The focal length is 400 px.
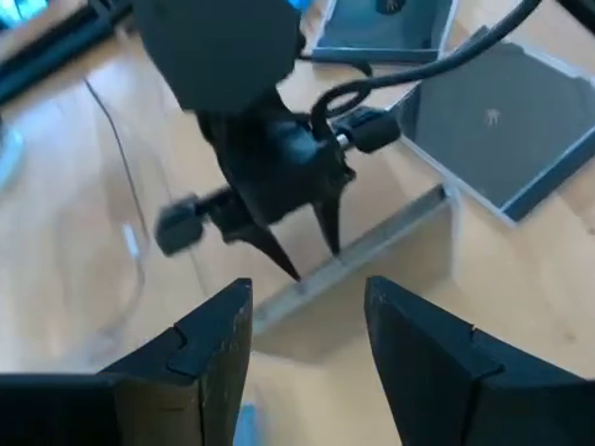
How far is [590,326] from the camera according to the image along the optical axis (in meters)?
0.26

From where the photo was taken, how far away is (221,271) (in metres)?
0.37

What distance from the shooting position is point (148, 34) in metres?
0.16

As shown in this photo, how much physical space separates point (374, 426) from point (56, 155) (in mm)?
498

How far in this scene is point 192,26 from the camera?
165 mm

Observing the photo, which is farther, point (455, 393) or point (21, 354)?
point (21, 354)

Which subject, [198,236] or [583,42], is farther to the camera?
[583,42]

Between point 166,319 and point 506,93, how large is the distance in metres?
0.35

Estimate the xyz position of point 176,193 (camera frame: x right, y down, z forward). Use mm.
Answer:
(-128, -31, 418)

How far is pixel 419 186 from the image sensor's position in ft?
1.09

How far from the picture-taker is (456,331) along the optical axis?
0.07m

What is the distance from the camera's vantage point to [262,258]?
0.36 m

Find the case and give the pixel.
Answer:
(372,253)

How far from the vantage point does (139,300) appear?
38.6 cm

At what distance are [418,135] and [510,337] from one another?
0.567ft

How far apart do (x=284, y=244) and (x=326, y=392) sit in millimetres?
125

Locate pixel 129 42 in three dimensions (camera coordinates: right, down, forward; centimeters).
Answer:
(-23.3, -25.0, 54.4)

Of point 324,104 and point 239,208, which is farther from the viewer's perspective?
point 239,208
